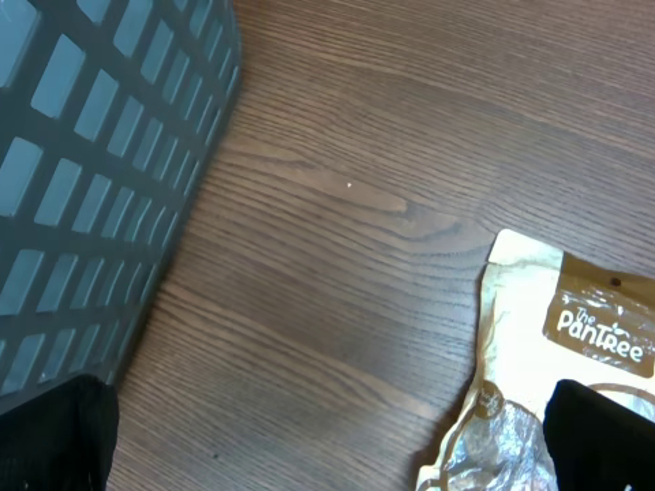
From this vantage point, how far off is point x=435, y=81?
The camera is separated from point x=435, y=81 by 327 mm.

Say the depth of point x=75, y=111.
Point x=75, y=111 sits 159 mm from the camera.

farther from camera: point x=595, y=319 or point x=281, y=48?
Of point x=595, y=319 and point x=281, y=48, the camera is farther from point x=281, y=48.

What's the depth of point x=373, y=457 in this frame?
From the lens, point x=373, y=457 is about 299 mm away.

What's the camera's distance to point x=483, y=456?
From where the picture was taken, point x=483, y=456 is about 268 mm away.

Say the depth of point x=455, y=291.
Seen from the camera, point x=455, y=291 lies at a depth of 307 mm.

